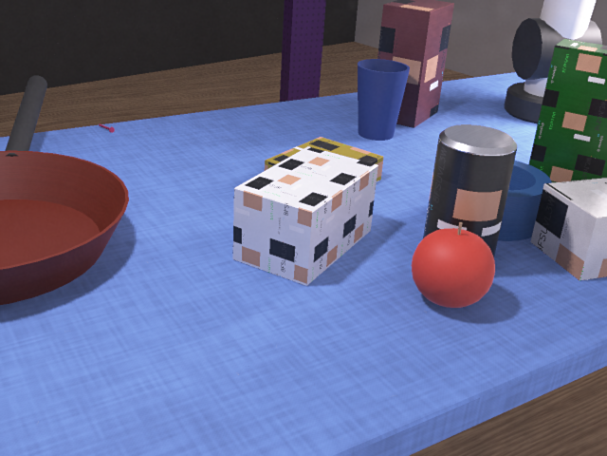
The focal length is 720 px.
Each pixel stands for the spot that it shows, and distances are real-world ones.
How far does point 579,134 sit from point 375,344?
34.9 cm

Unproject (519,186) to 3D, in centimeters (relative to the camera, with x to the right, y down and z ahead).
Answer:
(22.9, -4.4, 76.3)

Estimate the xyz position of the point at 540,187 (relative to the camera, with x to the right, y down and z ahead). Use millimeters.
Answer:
(234, -40, 712)

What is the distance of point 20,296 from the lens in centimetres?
56.1

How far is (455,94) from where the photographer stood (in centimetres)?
115.8

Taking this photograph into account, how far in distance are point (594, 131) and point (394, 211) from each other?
216 millimetres

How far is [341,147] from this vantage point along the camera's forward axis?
2.714 ft

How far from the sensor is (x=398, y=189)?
80.6cm

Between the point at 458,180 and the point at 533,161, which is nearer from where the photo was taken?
the point at 458,180

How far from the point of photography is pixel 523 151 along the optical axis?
3.086 ft

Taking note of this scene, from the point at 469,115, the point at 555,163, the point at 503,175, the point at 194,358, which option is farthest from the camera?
the point at 469,115

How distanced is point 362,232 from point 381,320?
0.138m

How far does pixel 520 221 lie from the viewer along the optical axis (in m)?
0.702

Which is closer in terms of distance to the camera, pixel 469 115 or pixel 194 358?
pixel 194 358

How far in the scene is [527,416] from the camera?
5.044ft

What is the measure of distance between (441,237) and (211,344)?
20.0 centimetres

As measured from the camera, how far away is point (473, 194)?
0.602 metres

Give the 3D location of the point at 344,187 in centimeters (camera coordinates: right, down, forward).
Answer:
(3.6, -3.5, 62.6)

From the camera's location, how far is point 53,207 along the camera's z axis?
70.5 cm

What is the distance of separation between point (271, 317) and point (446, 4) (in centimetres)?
60.1

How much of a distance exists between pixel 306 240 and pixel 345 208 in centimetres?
6.3

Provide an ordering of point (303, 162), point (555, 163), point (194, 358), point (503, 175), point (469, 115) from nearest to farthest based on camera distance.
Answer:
point (194, 358), point (503, 175), point (303, 162), point (555, 163), point (469, 115)

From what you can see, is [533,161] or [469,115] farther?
[469,115]
